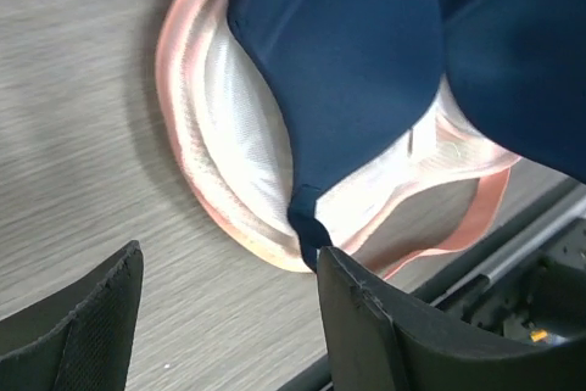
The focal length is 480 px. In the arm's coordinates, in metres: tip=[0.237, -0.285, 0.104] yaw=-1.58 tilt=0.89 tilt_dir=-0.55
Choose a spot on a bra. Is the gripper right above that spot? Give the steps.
Bra: pixel (341, 33)
Spot straight below the gripper: (132, 210)
Gap right in the image ~ 0.092 m
Gap up in the image ~ 0.083 m
Image right, in the arm's axes = (cos(yaw), sin(yaw)) = (cos(-1.58), sin(-1.58)) = (-0.009, -1.000)
Image up, in the arm's axes = (-sin(yaw), cos(yaw)) = (1.000, -0.009)
Move = gap right * image right + gap up * image up = 0.092 * (-0.009, -1.000) + 0.083 * (1.000, -0.009) = (0.082, -0.093) m
New position = tip + move = (0.237, -0.285) + (0.082, -0.093) = (0.319, -0.378) m
Length of the move = sqrt(0.082**2 + (-0.093)**2) = 0.124 m
Lined up (within 0.02 m)? 0.124 >= 0.02, so no
